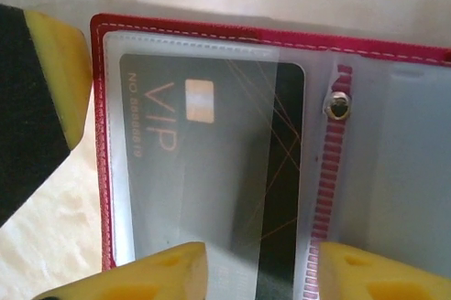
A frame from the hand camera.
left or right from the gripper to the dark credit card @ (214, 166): left
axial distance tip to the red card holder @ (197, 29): 3.1 centimeters
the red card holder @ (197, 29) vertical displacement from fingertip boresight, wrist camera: 5.3 centimeters up
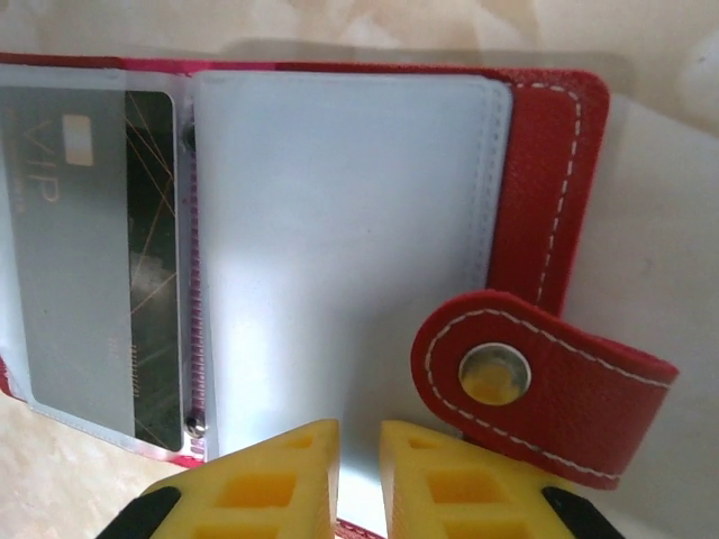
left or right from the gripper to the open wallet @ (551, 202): right
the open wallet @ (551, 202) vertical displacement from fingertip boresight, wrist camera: 5.2 centimeters up
